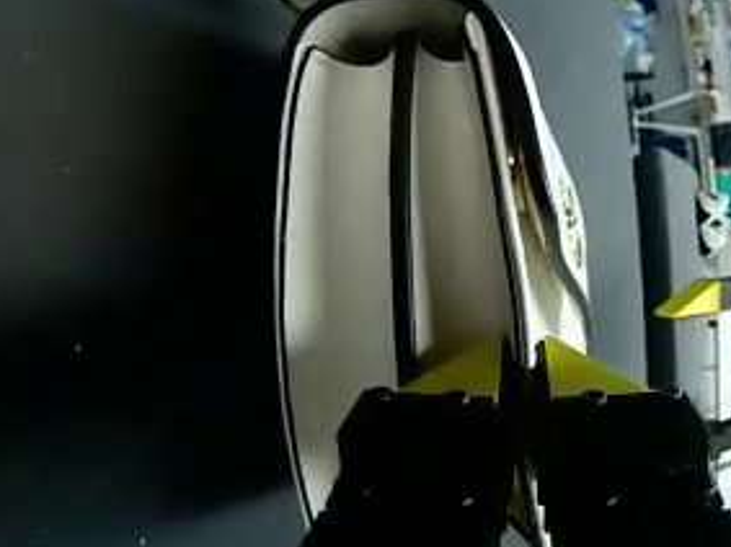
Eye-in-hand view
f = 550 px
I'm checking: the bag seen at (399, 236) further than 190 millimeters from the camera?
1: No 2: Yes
1

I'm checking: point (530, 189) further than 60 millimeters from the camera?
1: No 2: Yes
2

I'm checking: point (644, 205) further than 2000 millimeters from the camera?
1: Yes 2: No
2

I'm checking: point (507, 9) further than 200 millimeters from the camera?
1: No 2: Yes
2

